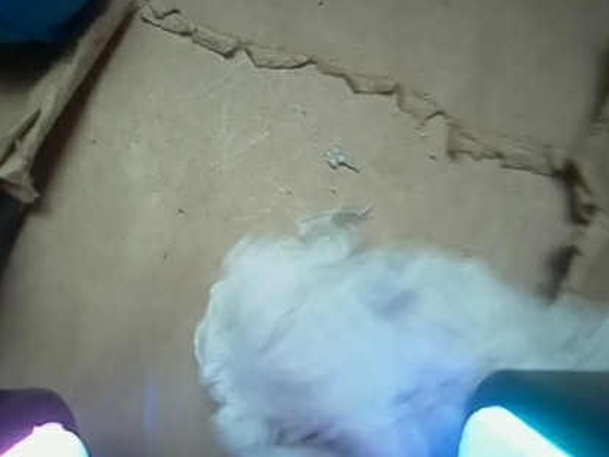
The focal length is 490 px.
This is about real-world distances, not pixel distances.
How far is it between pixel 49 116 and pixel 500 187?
0.289ft

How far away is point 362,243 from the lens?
0.096 meters

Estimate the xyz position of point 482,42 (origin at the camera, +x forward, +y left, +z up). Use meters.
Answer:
(0.107, -0.038, 0.039)

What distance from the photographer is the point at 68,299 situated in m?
0.089

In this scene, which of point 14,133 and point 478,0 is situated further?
point 478,0

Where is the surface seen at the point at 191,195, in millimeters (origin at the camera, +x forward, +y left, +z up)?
(96, 22, 7)

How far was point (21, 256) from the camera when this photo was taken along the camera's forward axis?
0.295 ft

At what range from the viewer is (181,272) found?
92 mm

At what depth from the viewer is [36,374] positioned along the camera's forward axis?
0.281 ft

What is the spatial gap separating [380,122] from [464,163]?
0.019 metres

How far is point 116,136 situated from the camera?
0.097 m

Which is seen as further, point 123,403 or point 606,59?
point 606,59

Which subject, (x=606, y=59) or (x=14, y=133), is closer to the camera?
(x=14, y=133)

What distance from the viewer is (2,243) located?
3.50 inches

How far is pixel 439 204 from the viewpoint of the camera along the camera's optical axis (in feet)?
0.325

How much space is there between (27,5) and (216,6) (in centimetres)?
4.0

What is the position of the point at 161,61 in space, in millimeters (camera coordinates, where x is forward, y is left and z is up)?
(101, 30, 36)

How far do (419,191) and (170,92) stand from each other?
5.5 cm

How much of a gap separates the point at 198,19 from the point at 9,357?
0.261 ft

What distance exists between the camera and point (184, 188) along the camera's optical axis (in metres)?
0.096

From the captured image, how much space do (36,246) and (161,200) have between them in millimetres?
27
